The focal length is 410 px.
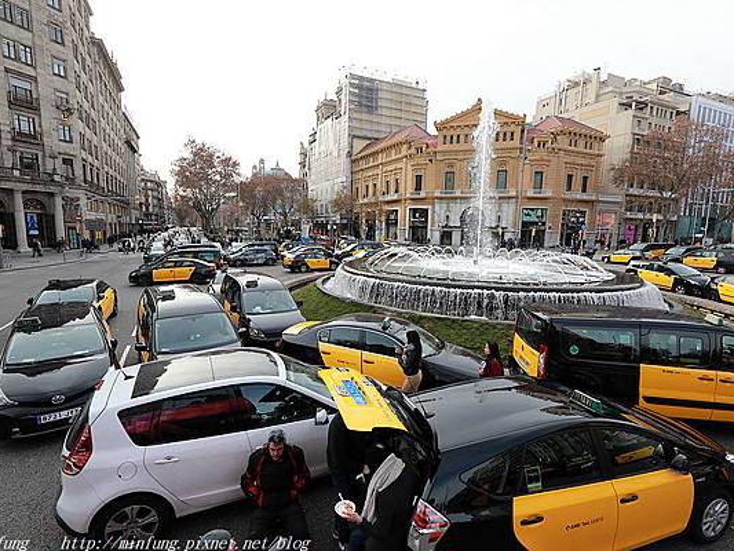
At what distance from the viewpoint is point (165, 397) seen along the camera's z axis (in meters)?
4.09

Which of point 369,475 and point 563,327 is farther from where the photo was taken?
point 563,327

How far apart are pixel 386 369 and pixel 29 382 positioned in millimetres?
5507

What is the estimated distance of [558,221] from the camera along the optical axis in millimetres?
54412

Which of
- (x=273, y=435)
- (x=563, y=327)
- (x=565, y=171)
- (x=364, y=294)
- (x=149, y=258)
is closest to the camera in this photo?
(x=273, y=435)

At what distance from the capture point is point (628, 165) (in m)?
48.9

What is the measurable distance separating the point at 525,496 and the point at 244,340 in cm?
760

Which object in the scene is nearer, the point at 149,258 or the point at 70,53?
the point at 149,258

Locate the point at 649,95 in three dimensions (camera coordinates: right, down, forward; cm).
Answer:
(4201, -2673, 6072)

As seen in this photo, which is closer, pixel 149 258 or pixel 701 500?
pixel 701 500

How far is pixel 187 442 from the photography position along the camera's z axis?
4056 mm

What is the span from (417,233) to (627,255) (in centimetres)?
3077

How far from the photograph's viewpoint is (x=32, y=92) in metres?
40.0

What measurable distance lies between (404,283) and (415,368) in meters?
6.41

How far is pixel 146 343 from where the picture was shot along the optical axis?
311 inches

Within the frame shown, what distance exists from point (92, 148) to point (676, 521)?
65.5 m

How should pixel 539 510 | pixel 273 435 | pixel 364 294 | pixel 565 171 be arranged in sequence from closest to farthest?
pixel 539 510 < pixel 273 435 < pixel 364 294 < pixel 565 171

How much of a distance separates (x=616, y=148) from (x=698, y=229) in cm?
2055

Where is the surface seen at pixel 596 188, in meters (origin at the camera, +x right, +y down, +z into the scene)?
(31.70, -12.05, 56.23)

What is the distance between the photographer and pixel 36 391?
5.88m

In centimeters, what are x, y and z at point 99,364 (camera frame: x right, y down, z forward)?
(-438, 146, 668)

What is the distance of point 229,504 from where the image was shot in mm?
4537

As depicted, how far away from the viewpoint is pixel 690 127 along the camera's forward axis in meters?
45.0
